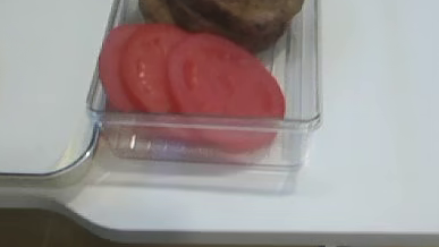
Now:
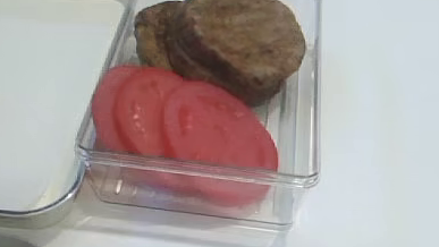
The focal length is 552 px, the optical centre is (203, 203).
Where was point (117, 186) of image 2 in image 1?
[131, 142]
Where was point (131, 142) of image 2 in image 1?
[139, 100]
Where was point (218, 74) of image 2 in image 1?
[220, 23]
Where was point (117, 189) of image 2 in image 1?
[131, 145]
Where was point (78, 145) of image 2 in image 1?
[89, 107]
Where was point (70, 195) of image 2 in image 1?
[88, 154]
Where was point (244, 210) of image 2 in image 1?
[254, 155]
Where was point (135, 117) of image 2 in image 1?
[141, 75]
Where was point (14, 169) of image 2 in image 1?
[34, 133]
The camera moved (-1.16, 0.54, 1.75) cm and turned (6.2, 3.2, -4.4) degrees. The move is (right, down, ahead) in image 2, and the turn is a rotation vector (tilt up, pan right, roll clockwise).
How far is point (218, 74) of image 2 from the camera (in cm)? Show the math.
Same point in image 1: (220, 23)
Lens distortion: small
Without the rotation = (220, 23) rotated by (-6.2, -3.2, 4.4) degrees = (200, 88)
Parallax in x = 200 - 218 = -18 px
Pixels from centre = 200 - 203 = -3 px
Depth = (focal length * move right - pixels from centre * move ahead) / parallax = (552 * (-1.16) - (-3) * 1.75) / (-18) = (-640.32 - (-5.25)) / (-18) = -635.07 / (-18) = 35.3 cm
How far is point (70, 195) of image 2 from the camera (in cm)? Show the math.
Same point in image 1: (88, 154)
Lens distortion: small
Without the rotation = (88, 154) rotated by (-6.2, -3.2, 4.4) degrees = (58, 204)
Parallax in x = 58 - 70 = -12 px
Pixels from centre = 58 - 203 = -145 px
Depth = (focal length * move right - pixels from centre * move ahead) / parallax = (552 * (-1.16) - (-145) * 1.75) / (-12) = (-640.32 - (-253.75)) / (-12) = -386.57 / (-12) = 32.2 cm
